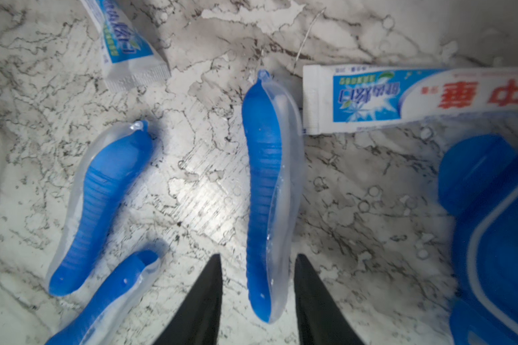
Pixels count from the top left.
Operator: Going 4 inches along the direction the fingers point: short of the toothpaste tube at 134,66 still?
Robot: no
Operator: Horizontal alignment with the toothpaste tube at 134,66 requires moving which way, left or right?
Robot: left
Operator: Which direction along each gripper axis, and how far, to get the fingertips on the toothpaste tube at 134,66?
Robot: left: 2.4 inches, up: 2.8 inches, forward: 1.9 inches
